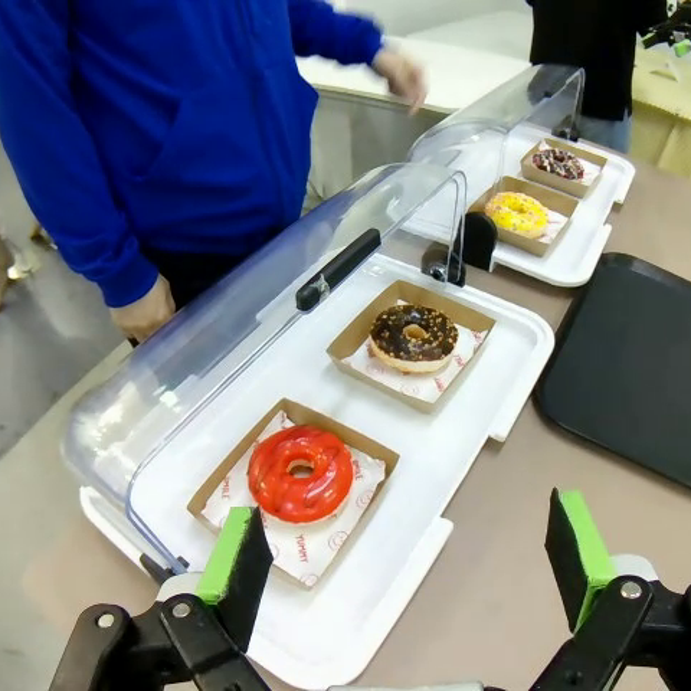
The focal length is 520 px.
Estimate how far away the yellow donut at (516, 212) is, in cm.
74.3
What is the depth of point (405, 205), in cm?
44.8
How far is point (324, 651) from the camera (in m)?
0.362
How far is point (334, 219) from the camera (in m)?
0.440
